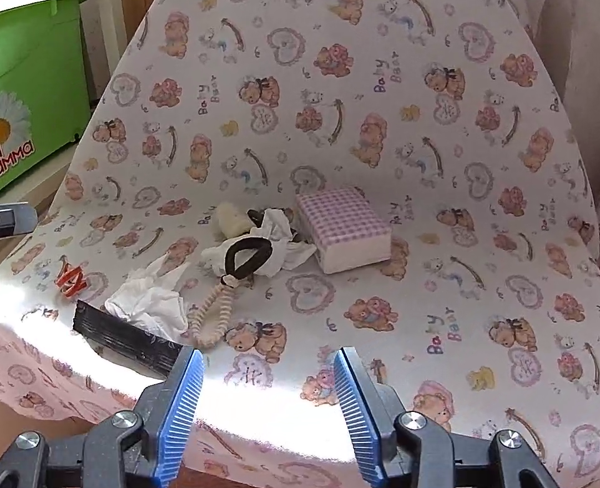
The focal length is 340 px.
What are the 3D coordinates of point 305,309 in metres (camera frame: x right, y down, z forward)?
(0.004, 0.041, 0.212)

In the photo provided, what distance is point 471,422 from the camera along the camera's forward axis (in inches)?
5.63

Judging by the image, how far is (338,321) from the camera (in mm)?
203

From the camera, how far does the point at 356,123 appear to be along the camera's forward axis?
0.290 metres

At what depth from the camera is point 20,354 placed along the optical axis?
0.198 meters

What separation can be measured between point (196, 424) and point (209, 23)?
0.327 m

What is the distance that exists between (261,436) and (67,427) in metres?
0.522

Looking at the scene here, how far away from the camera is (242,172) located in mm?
325

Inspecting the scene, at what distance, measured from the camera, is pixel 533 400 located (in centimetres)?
14.8

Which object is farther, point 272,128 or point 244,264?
point 272,128

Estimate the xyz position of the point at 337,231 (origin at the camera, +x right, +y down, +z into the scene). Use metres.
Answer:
(0.025, -0.009, 0.229)

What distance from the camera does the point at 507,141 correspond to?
26.9 cm

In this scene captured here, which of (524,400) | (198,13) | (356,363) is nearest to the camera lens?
(356,363)

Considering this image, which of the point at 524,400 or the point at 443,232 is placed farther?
the point at 443,232

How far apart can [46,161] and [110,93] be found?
0.237 m

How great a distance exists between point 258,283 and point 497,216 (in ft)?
0.774

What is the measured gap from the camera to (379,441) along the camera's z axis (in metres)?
0.071

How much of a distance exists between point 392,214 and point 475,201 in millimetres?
88

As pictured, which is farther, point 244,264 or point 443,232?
point 443,232

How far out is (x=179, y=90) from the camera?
0.990 feet

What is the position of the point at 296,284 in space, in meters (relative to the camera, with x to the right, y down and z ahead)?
(-0.003, 0.027, 0.230)

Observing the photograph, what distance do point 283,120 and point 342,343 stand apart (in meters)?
0.206

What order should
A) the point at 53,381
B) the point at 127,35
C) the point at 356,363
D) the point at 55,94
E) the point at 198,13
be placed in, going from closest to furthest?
the point at 356,363 < the point at 53,381 < the point at 198,13 < the point at 55,94 < the point at 127,35
